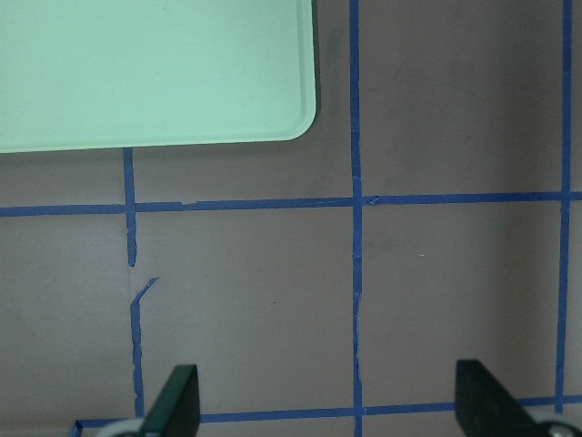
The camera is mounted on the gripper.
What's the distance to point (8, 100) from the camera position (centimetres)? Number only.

43.4

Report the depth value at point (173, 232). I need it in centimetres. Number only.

45.6

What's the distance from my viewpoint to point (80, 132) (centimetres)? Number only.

44.0

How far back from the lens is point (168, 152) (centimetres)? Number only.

44.9

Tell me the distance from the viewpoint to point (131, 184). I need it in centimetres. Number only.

45.0

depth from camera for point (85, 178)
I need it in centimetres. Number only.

44.7

